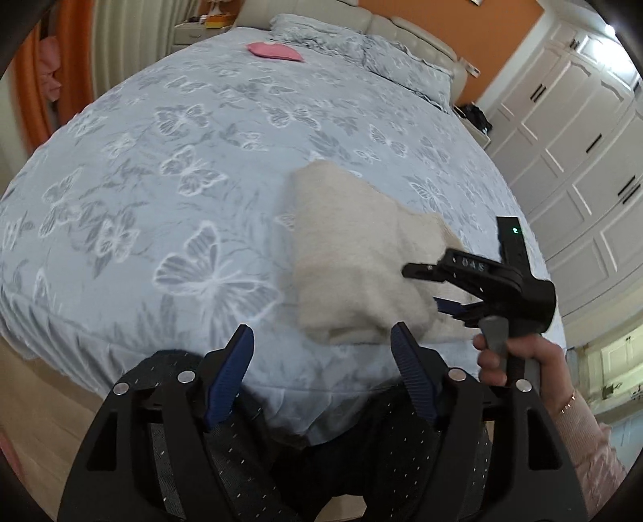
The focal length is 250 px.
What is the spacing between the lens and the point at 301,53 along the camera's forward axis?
94.0 cm

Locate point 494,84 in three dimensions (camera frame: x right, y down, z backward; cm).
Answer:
(176.7, -179.0, -153.3)

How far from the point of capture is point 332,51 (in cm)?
108.0

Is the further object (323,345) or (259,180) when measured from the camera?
(259,180)

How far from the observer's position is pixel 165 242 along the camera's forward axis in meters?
0.270

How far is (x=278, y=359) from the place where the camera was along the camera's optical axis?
259 millimetres

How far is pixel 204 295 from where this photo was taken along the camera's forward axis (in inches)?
10.15

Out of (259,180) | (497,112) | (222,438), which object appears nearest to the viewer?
(222,438)

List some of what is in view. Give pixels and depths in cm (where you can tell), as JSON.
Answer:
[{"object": "beige knit sweater", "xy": [354, 261], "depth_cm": 27.4}, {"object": "pillows", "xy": [358, 43]}, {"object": "grey butterfly-print cover", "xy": [181, 169], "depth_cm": 33.1}]

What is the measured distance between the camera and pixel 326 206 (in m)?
0.314

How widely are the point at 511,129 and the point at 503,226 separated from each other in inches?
92.99

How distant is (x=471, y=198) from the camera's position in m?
0.667

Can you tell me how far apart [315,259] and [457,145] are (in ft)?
3.534

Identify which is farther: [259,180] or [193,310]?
[259,180]

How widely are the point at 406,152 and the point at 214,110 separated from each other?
0.526 meters

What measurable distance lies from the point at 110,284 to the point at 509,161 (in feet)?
8.256

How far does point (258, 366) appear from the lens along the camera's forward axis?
0.249 meters

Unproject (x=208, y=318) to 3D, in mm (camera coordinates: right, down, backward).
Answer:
(-123, 64, -247)
